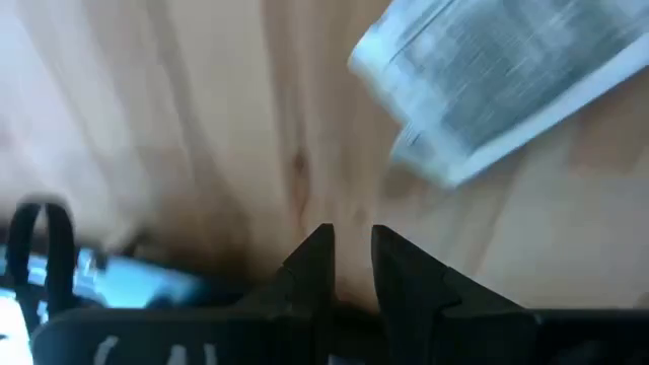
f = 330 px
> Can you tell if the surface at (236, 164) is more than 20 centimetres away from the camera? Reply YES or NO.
NO
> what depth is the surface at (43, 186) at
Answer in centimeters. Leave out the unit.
16.1
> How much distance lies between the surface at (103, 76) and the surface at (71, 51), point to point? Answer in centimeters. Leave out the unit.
1.4
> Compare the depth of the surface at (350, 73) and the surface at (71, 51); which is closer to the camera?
surface at (350, 73)
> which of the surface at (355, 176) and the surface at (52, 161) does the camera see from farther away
surface at (52, 161)
